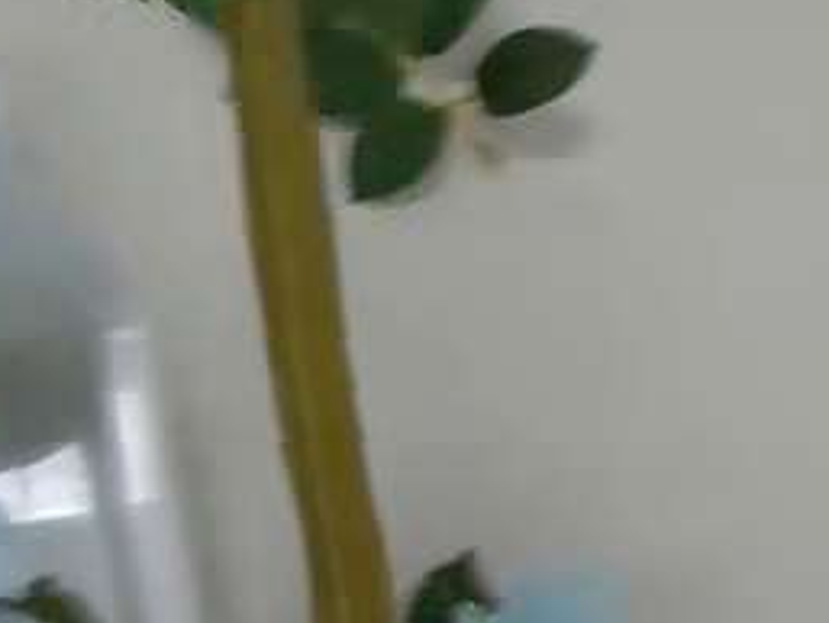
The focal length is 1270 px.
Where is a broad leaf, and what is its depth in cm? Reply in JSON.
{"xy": [537, 66], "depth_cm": 43.0}
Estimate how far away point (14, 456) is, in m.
0.348
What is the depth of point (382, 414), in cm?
39.4
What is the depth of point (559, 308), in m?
0.429
